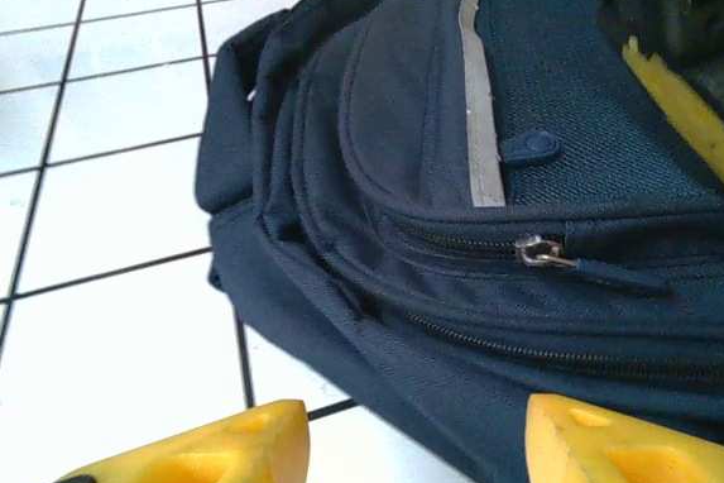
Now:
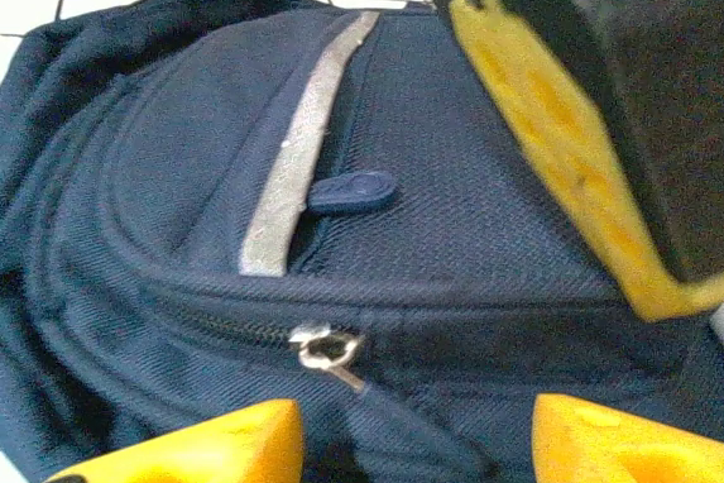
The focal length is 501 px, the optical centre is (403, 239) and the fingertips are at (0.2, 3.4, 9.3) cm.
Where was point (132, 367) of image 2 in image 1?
[391, 277]
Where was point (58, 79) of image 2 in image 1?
[266, 85]
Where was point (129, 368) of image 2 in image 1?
[389, 278]
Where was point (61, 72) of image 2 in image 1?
[266, 79]
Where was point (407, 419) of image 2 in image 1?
[612, 273]
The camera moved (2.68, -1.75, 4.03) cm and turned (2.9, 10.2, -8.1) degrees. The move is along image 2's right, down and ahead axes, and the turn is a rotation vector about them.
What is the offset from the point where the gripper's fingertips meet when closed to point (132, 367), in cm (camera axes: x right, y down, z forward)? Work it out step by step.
In image 1: (391, 277)
Lens distortion: small
With the camera's turn undone = (391, 277) rotated by (-2.9, -10.2, 8.1) degrees = (293, 295)
Parallax in x = 293 − 132 = 161 px
Pixels from centre = 293 − 403 = -110 px
Depth = (focal length × move right − pixels from centre × move ahead) ÷ parallax = (501 × 2.68 − (-110) × 4.03) ÷ 161 = (1342.68 − (-443.3)) ÷ 161 = 1785.98 ÷ 161 = 11.1 cm
Right of the camera = (x − centre x) × depth ÷ focal length = (132 − 403) × 11.1 ÷ 501 = -6.0 cm
Down from the camera = (y − centre y) × depth ÷ focal length = (367 − 239) × 11.1 ÷ 501 = 2.8 cm
Offset = (right, down, depth) − fingertips = (-6.0, 2.8, 11.1) − (0.2, 3.4, 9.3) = (-6.2, -0.6, 1.8) cm
Is that point where the fingertips would close? no
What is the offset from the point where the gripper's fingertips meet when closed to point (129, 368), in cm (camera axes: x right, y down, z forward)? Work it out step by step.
In image 1: (389, 278)
Lens distortion: small
With the camera's turn undone = (389, 278) rotated by (-2.9, -10.2, 8.1) degrees = (291, 296)
Parallax in x = 291 − 129 = 162 px
Pixels from centre = 291 − 403 = -112 px
Depth = (focal length × move right − pixels from centre × move ahead) ÷ parallax = (501 × 2.68 − (-112) × 4.03) ÷ 162 = (1342.68 − (-451.36)) ÷ 162 = 1794.04 ÷ 162 = 11.1 cm
Right of the camera = (x − centre x) × depth ÷ focal length = (129 − 403) × 11.1 ÷ 501 = -6.1 cm
Down from the camera = (y − centre y) × depth ÷ focal length = (368 − 239) × 11.1 ÷ 501 = 2.9 cm
Offset = (right, down, depth) − fingertips = (-6.1, 2.9, 11.1) − (0.2, 3.4, 9.3) = (-6.3, -0.5, 1.8) cm
Is that point where the fingertips would close? no
